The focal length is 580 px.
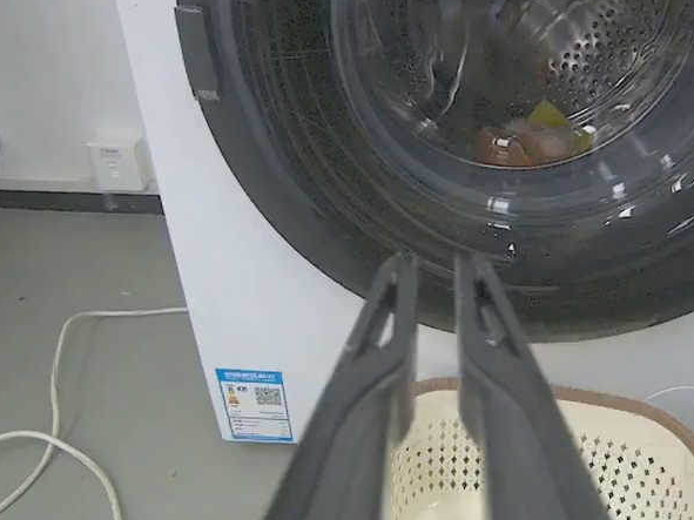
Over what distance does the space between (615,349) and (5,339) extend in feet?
2.830

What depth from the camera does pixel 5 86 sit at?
112.8cm

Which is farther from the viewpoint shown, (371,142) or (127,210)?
(127,210)

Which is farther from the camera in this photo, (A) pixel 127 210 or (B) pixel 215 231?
(A) pixel 127 210

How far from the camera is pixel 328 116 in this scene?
432 mm

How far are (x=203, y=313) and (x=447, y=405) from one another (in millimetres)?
251

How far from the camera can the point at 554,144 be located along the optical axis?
46.2 cm

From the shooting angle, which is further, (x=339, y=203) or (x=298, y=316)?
(x=298, y=316)

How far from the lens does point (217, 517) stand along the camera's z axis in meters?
0.641

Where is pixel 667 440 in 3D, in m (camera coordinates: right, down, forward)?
(0.294, 0.169, 0.493)

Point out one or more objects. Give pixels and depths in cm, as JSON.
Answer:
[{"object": "door", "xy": [565, 4], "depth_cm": 40.4}, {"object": "sticker", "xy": [256, 403], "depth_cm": 64.0}]

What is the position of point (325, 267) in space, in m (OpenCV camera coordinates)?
(-0.016, 0.006, 0.478)

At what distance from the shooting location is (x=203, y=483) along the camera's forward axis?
2.225 ft

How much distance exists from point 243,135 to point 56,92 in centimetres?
84.9

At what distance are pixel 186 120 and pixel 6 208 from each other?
100.8 cm

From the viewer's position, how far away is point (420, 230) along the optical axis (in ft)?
1.495

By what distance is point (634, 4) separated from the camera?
15.43 inches

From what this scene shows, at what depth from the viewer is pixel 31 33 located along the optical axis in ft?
3.471
